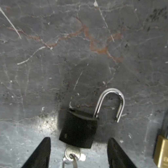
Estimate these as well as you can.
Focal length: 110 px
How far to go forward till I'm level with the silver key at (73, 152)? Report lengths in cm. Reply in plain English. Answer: The remaining forward travel before the fingers are even with the silver key at (73, 152) is 0.7 cm.
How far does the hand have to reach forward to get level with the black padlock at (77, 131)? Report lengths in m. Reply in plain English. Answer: The forward offset of the black padlock at (77, 131) from the gripper's fingertips along the tool axis is 0.007 m.
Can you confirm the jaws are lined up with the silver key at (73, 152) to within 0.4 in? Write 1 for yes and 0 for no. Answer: 0
